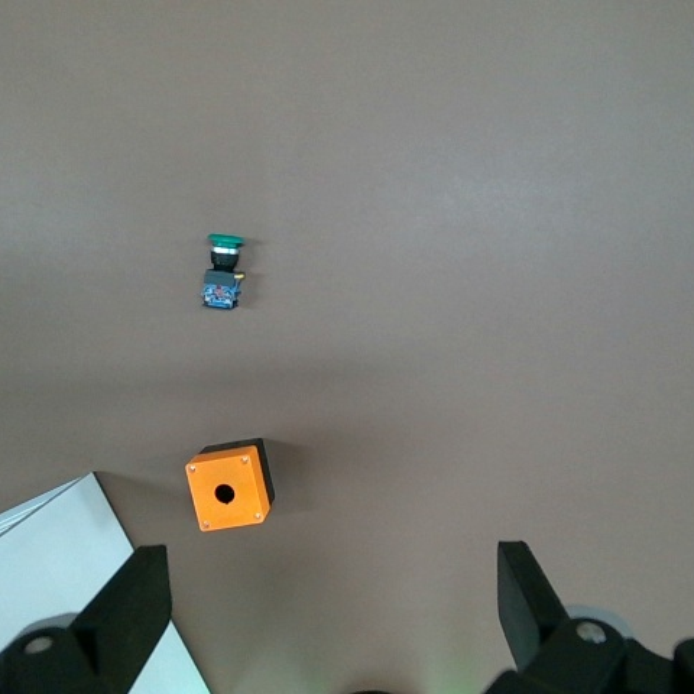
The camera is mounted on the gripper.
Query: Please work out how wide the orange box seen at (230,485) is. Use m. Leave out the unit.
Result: 0.086
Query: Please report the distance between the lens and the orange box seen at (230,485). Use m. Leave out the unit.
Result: 0.596
